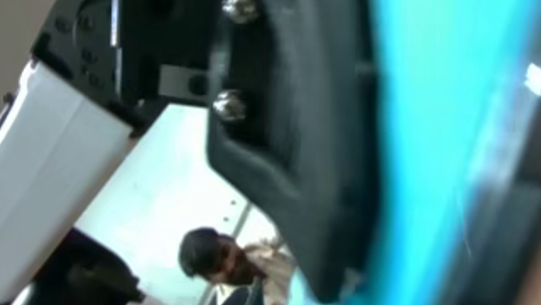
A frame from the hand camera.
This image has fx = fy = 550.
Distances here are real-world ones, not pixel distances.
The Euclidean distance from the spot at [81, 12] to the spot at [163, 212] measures 289.6 cm.
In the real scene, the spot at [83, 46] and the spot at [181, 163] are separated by 281.4 cm, point to point.
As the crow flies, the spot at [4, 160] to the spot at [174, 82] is 19.6 cm.
